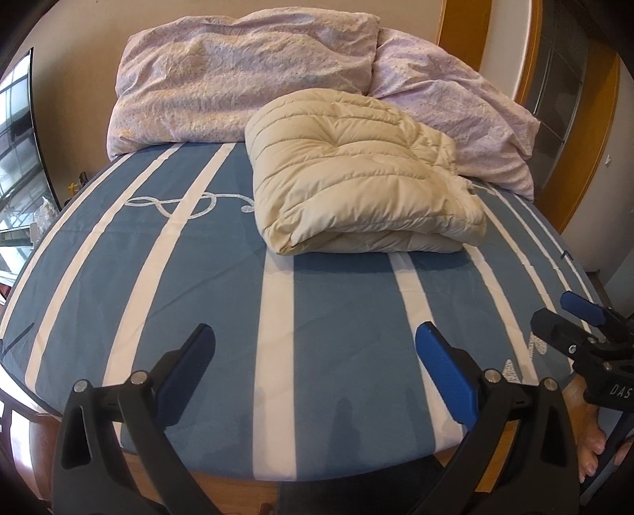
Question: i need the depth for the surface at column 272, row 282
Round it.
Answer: 0.22 meters

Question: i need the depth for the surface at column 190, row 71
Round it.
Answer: 0.35 meters

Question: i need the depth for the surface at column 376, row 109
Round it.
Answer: 0.31 meters

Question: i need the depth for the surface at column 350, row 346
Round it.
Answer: 0.19 meters

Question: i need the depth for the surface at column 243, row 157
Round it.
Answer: 0.40 meters

